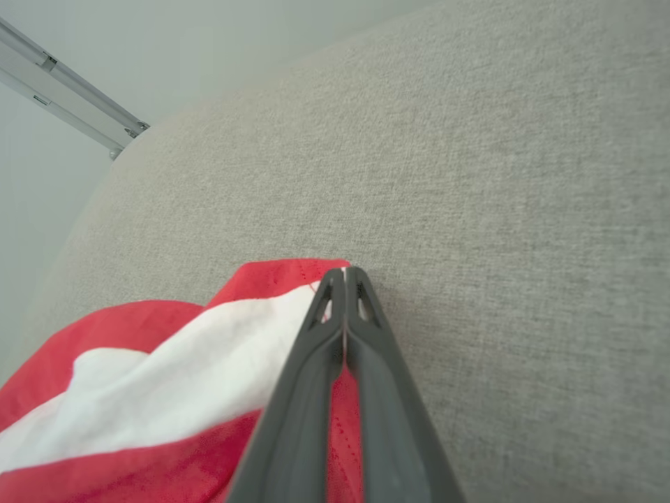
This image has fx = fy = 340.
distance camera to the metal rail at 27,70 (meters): 0.861
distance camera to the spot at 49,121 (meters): 0.911
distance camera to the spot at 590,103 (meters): 0.125
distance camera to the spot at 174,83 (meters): 0.852
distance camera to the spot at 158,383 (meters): 0.137
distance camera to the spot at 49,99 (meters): 0.905
